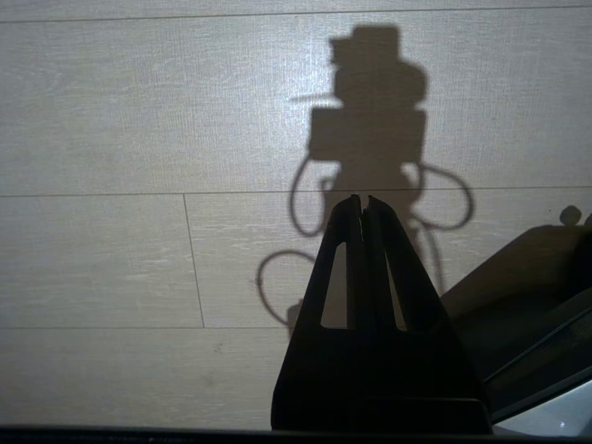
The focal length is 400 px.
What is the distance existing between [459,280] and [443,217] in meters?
0.09

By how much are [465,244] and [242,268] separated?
0.947ft

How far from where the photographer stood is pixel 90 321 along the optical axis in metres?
0.58

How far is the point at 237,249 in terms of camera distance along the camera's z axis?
51.9 centimetres

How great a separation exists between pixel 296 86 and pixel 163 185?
7.95 inches

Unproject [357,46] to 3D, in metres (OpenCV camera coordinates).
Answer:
(0.068, -0.190, 0.430)

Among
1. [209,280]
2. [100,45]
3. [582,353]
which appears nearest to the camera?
[582,353]

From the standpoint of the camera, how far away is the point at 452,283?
511 mm

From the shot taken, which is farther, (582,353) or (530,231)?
(530,231)

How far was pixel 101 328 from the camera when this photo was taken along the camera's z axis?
582 millimetres

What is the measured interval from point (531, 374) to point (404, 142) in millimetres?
272

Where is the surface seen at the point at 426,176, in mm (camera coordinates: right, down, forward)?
(157, -55, 470)

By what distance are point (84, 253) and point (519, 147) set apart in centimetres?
56.1

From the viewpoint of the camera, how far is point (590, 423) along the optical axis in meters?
0.28

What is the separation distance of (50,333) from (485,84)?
2.173 feet

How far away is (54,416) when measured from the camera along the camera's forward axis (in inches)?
25.58

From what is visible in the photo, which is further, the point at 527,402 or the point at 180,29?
the point at 180,29

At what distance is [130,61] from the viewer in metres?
0.46

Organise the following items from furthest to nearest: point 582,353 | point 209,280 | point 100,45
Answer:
point 209,280 → point 100,45 → point 582,353

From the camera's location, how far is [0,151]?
510mm

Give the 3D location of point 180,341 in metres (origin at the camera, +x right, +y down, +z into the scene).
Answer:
(-0.162, 0.169, 0.576)

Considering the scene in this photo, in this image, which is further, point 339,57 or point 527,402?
point 339,57

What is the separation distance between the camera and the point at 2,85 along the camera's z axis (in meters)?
0.48
